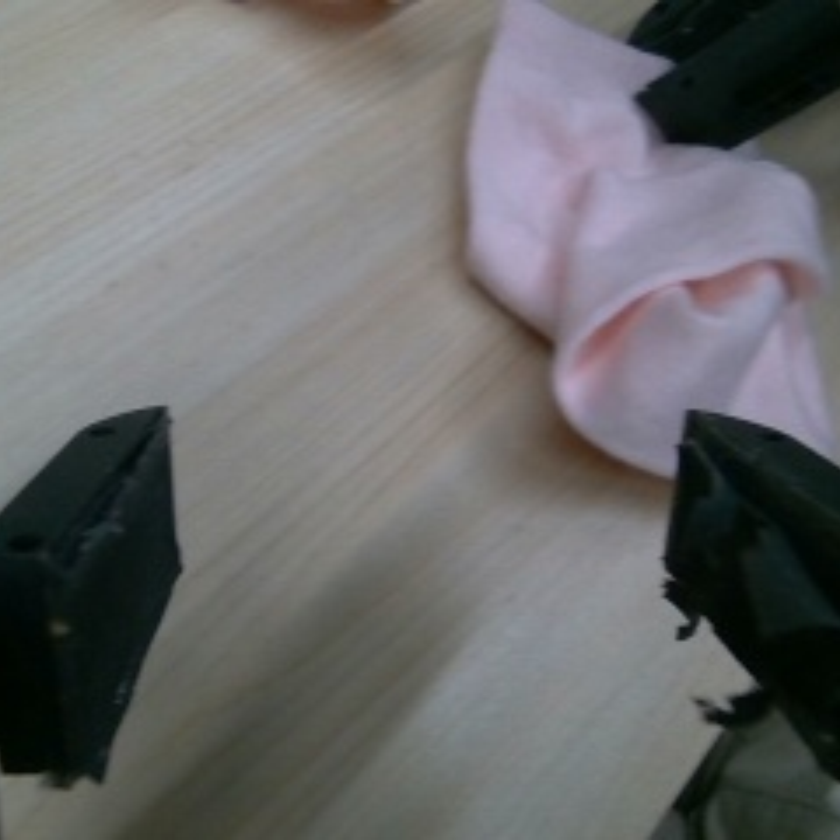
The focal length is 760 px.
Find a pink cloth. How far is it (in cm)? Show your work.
Pixel: (642, 236)
Opposite edges: (470, 242), (816, 228)
Span in the image = sqrt((816 - 470)^2 + (242 - 228)^2) = 346 px
True span: about 6.2 cm
Distance = focal length * true span / span in the image = 760 * 6.2 / 346 = 13.6 cm
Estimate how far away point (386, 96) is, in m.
0.167
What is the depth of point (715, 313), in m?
0.131
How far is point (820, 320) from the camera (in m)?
0.176
